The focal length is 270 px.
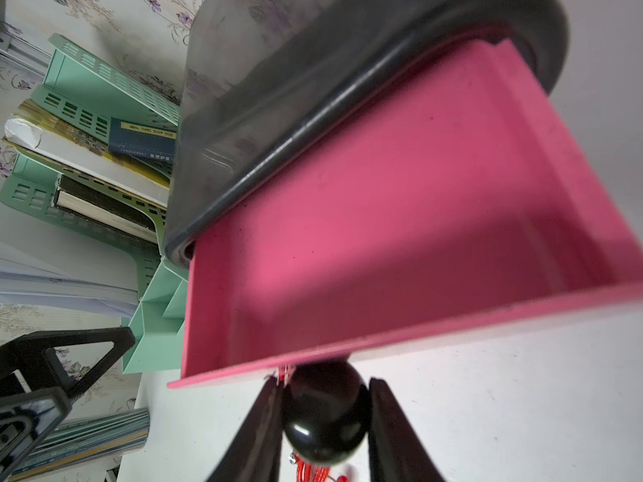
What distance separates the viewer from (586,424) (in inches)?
6.17

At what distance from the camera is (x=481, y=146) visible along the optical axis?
0.094 m

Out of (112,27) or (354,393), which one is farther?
(112,27)

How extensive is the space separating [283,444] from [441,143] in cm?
31.5

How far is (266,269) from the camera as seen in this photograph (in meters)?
0.153

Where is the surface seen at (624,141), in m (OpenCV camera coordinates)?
(0.193, -0.059, 0.173)

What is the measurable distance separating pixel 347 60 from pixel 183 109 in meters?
0.135

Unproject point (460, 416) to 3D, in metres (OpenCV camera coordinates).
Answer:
(0.100, 0.118, 0.196)

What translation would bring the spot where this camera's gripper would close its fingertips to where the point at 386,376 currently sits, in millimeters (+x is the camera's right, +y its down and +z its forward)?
(57, 61, 142)

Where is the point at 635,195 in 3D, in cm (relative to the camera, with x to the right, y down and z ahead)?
(19.0, -2.6, 16.4)

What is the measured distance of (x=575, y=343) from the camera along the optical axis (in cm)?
16.7

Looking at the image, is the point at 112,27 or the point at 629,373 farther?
the point at 112,27

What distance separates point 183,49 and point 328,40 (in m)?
0.480

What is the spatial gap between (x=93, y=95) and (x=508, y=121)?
59.4 centimetres

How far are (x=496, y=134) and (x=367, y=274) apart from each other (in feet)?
0.215

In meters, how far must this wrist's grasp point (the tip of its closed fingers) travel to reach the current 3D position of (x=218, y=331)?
0.078

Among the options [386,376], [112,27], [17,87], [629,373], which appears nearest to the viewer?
[629,373]

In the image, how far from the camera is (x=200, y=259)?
0.155 metres

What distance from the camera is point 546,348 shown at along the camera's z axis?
0.574ft

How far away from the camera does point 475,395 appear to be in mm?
193

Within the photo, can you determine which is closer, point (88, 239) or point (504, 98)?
point (504, 98)

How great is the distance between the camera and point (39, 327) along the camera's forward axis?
516mm

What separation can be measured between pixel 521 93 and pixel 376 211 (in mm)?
60

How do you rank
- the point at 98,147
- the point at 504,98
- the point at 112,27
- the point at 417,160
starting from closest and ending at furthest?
the point at 504,98
the point at 417,160
the point at 98,147
the point at 112,27

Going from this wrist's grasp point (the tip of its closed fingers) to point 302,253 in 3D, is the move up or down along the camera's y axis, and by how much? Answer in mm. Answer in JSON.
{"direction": "up", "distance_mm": 44}

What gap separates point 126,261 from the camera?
47.4cm

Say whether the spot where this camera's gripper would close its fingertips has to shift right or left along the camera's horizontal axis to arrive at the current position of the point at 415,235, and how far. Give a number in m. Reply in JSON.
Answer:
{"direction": "right", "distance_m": 0.036}
